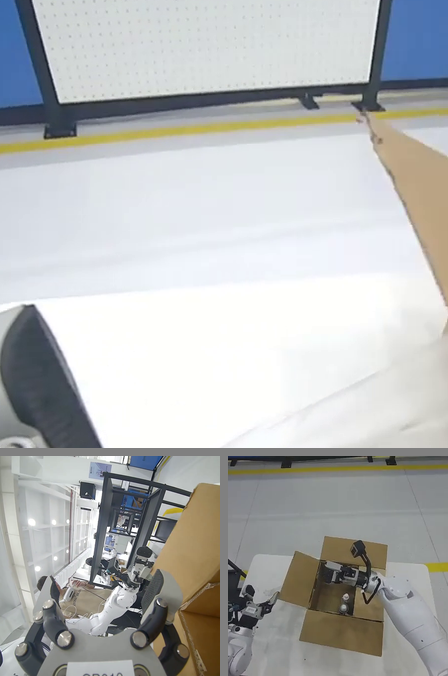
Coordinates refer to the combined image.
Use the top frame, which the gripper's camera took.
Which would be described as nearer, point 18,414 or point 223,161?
point 18,414

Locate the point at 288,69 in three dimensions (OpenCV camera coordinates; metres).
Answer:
(0.308, -0.711, 2.359)

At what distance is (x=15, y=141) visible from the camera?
2.234 m

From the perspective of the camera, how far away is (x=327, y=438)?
1.077 ft

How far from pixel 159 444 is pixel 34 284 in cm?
122.1

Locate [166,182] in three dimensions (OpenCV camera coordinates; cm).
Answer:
(-22.1, -15.9, 194.1)

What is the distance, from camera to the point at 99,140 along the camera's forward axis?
2.250 m

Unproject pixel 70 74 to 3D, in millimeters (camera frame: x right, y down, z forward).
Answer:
(-632, -614, 2179)

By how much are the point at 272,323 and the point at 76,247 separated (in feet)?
4.196

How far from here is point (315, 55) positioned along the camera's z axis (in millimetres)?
2342

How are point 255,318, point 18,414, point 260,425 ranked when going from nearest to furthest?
point 18,414
point 260,425
point 255,318

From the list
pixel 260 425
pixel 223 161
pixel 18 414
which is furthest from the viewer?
pixel 223 161

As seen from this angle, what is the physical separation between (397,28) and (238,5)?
764mm

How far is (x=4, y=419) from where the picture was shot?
0.262 feet

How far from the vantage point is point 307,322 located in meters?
0.431

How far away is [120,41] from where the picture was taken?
2.151 m

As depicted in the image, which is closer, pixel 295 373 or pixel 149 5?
pixel 295 373

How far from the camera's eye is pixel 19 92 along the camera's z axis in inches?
84.02

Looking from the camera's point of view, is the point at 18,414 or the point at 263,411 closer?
the point at 18,414

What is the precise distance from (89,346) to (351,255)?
1.213 metres

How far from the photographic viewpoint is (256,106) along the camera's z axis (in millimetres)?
2530

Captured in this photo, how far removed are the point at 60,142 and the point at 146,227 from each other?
0.790m

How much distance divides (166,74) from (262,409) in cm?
209.2
